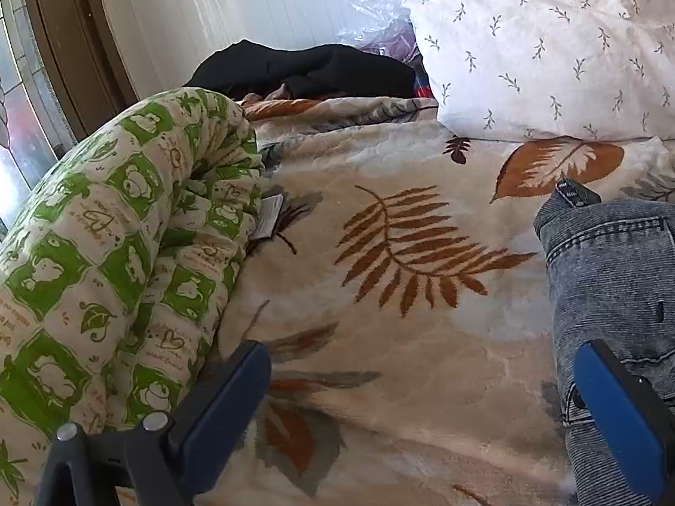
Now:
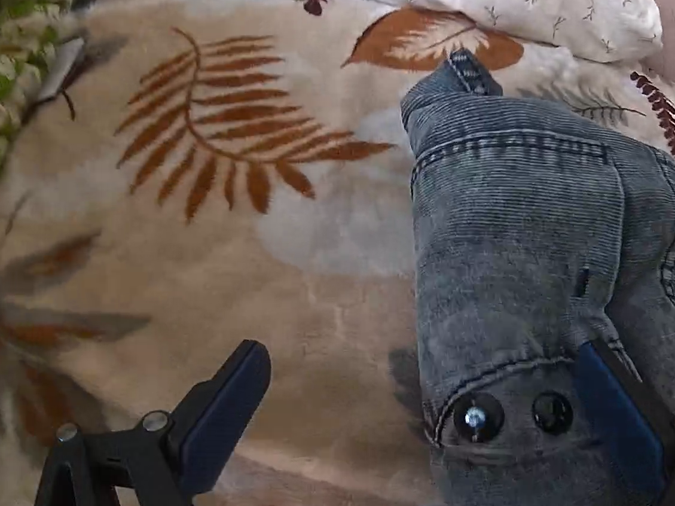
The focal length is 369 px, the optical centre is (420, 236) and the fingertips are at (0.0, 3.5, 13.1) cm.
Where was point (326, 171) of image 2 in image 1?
[493, 277]
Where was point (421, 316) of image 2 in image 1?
[555, 348]
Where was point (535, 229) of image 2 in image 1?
[620, 283]
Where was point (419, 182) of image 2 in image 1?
[549, 271]
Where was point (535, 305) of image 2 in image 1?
[626, 330]
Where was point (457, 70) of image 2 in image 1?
[562, 193]
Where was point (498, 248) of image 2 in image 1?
[596, 299]
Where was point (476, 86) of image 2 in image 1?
[577, 201]
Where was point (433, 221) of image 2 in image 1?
[558, 292]
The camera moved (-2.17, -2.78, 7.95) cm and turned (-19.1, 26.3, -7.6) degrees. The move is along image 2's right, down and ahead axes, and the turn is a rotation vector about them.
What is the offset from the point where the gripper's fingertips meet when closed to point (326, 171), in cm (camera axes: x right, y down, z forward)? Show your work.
In image 1: (493, 277)
Lens distortion: too large to triangulate
Estimated depth ≈ 16.9 cm
Right of the camera = (x − centre x) × depth / focal length = (326 − 420) × 16.9 / 369 = -4.3 cm
Down from the camera = (y − centre y) × depth / focal length = (171 − 236) × 16.9 / 369 = -3.0 cm
Offset = (right, down, depth) − fingertips = (-4.3, -3.0, 16.9) − (0.0, 3.5, 13.1) = (-4.3, -6.5, 3.8) cm
Between the fingers? no
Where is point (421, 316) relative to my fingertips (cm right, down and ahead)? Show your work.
In image 1: (555, 348)
Lens distortion: too large to triangulate
Estimated depth ≈ 11.5 cm
Right of the camera = (x − centre x) × depth / focal length = (421 − 420) × 11.5 / 369 = 0.0 cm
Down from the camera = (y − centre y) × depth / focal length = (316 − 236) × 11.5 / 369 = 2.5 cm
Offset = (right, down, depth) − fingertips = (0.0, 2.5, 11.5) − (0.0, 3.5, 13.1) = (0.0, -1.0, -1.6) cm
Between the fingers? maybe
